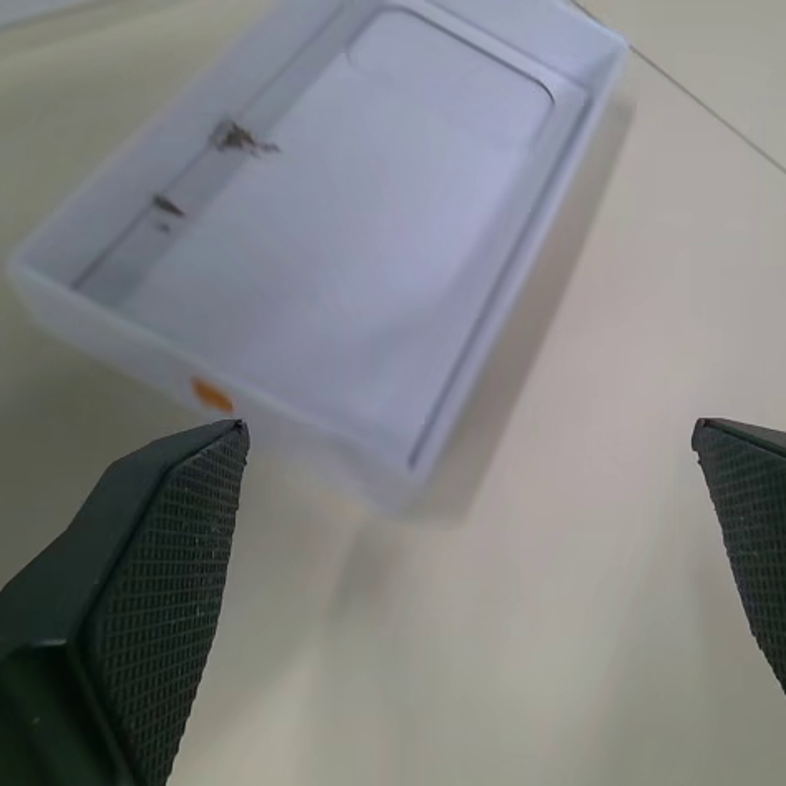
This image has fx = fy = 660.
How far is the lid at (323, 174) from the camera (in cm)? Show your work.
True size ≈ 12.6 cm
Edge pixels: (179, 99), (561, 299)
Apparent size = sqrt((561 - 179)^2 + (299 - 99)^2) = 431 px
Depth = focal length * true size / apparent size = 660 * 12.6 / 431 = 19.3 cm
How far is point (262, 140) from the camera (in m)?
0.195
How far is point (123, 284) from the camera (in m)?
0.161
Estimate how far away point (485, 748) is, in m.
0.137
